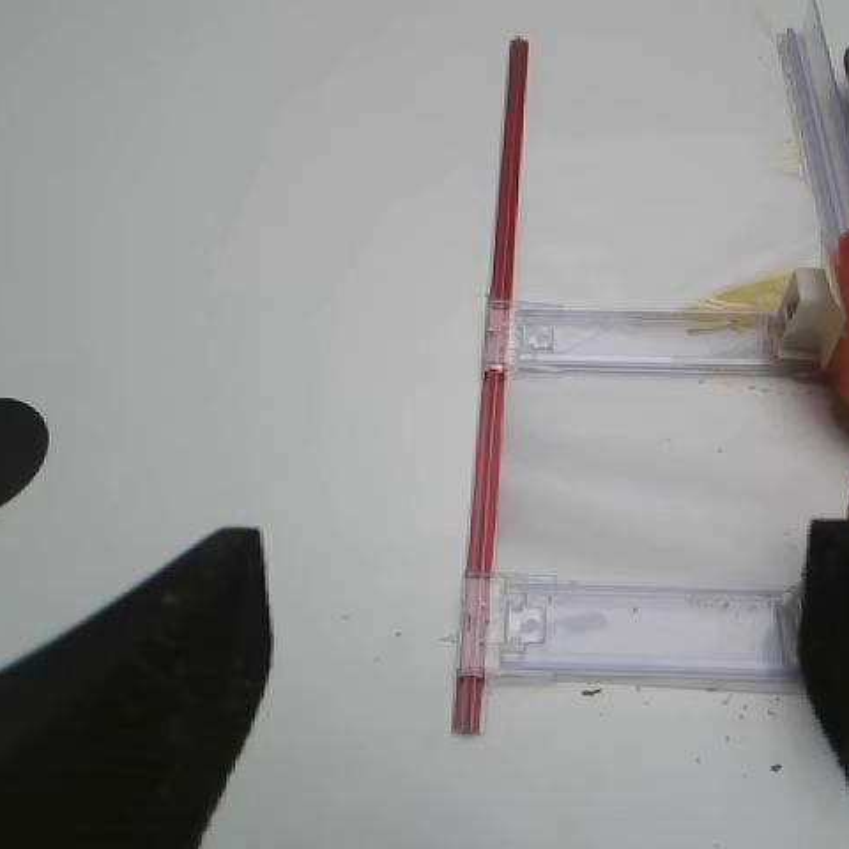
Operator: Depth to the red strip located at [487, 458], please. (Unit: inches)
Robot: 13.6
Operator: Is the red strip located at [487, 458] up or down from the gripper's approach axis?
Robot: down
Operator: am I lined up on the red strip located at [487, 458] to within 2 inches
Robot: No.
